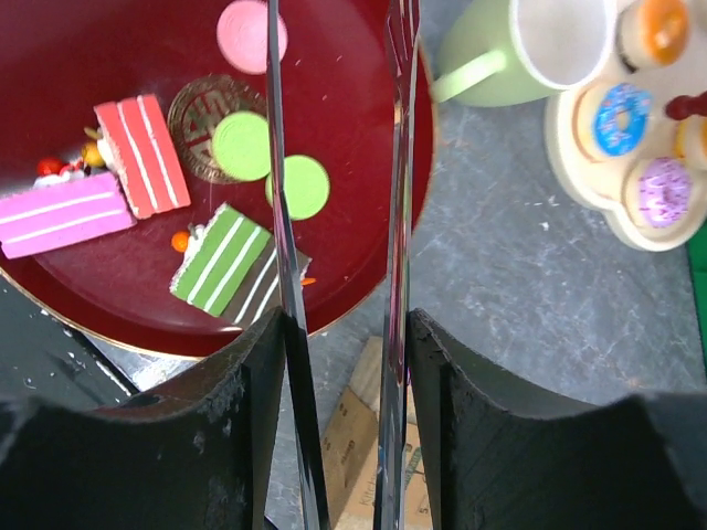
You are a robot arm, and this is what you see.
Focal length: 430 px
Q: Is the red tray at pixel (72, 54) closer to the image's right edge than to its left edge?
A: No
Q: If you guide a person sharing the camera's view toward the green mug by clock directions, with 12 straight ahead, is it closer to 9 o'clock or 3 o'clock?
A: 3 o'clock
